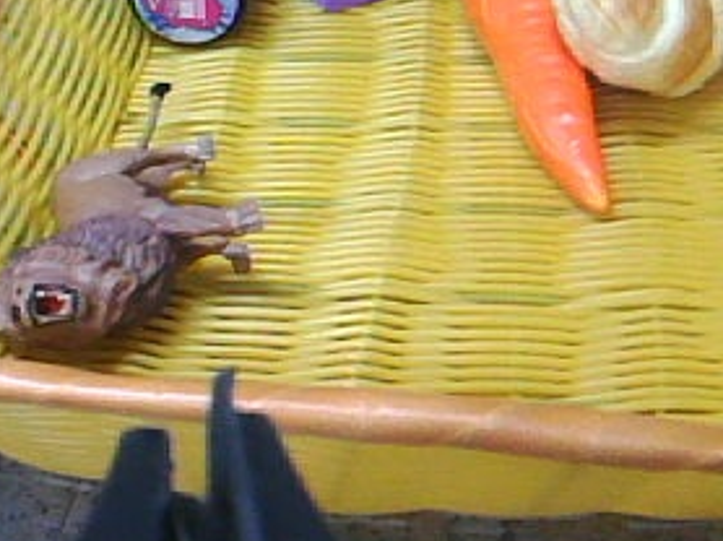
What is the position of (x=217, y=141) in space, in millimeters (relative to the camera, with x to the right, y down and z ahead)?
(-50, -45, 443)

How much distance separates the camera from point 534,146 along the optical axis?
43.5 cm

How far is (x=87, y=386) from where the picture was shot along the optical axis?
0.267m

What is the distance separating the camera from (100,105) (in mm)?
447

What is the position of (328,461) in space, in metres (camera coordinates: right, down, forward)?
(-0.008, 0.042, 0.290)

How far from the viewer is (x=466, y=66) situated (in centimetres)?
48.1

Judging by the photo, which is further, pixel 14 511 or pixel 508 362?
pixel 508 362

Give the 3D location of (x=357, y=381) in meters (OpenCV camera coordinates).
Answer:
(-0.001, 0.030, 0.353)

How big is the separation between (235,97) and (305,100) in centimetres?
2.6

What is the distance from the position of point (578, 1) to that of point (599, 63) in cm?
2.4

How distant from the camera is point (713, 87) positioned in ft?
1.544

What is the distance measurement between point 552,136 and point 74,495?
19.5 cm

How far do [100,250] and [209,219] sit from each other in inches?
1.35

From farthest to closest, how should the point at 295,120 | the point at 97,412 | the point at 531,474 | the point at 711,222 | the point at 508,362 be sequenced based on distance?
the point at 295,120
the point at 711,222
the point at 508,362
the point at 531,474
the point at 97,412

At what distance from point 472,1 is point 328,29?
5.6 centimetres

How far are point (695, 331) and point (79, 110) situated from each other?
210mm

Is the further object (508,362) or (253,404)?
(508,362)

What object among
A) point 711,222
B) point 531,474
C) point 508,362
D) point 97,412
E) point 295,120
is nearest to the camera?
point 97,412

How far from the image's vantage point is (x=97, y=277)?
1.089 ft

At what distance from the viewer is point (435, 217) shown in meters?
0.412

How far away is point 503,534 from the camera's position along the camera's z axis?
0.334 m

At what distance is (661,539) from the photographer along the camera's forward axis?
33.6 cm

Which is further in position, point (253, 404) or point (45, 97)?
point (45, 97)
